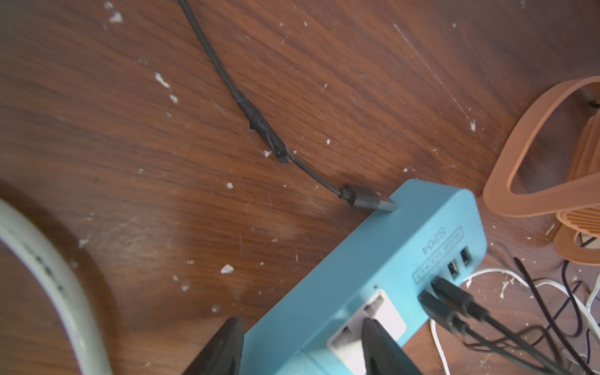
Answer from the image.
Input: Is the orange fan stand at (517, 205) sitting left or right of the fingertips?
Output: Right.
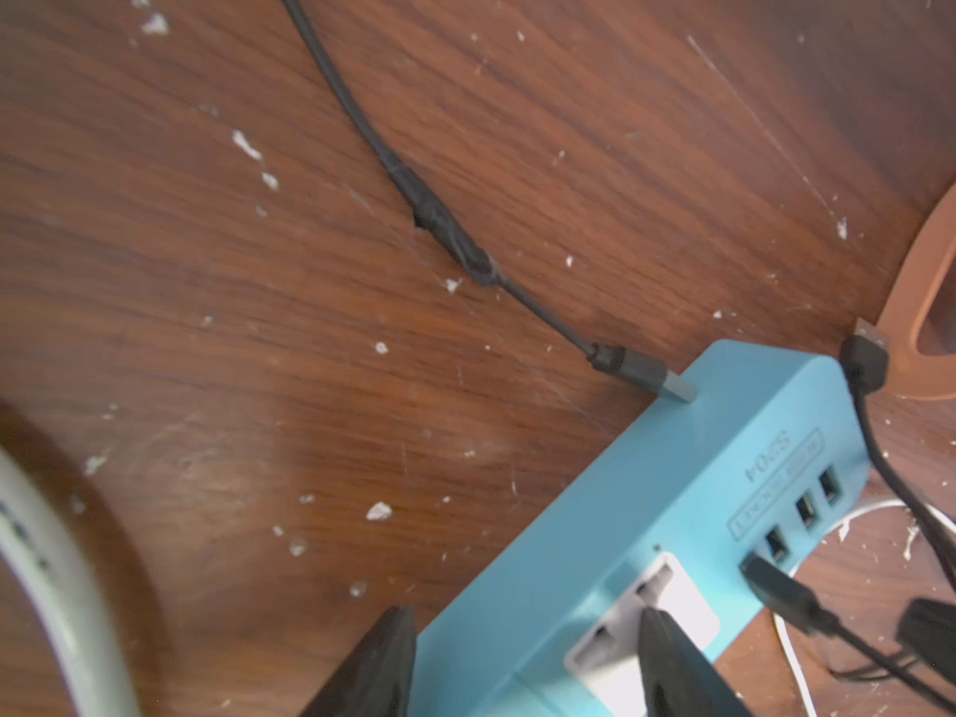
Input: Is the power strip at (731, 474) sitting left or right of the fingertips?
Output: Right.
